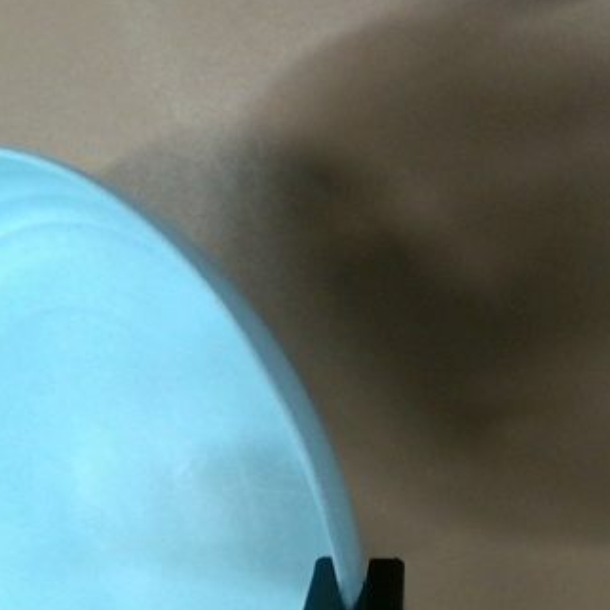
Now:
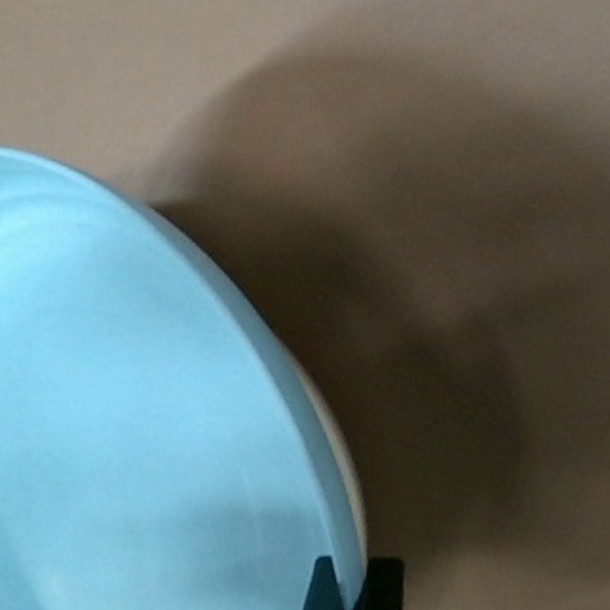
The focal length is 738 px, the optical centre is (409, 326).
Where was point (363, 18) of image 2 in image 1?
hidden
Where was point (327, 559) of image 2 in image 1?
on the gripper
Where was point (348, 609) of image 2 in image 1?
on the gripper
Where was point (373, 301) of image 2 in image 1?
hidden
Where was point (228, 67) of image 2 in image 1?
hidden
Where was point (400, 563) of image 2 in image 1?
on the gripper
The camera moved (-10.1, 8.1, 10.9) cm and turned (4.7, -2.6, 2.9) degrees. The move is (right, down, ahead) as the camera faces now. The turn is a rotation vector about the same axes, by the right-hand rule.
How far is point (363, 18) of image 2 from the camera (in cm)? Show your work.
In image 1: hidden, so can't triangulate
Depth ≈ 20.8 cm
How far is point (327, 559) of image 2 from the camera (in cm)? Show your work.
In image 1: it moves with the camera, so can't triangulate
Depth ≈ 15.4 cm
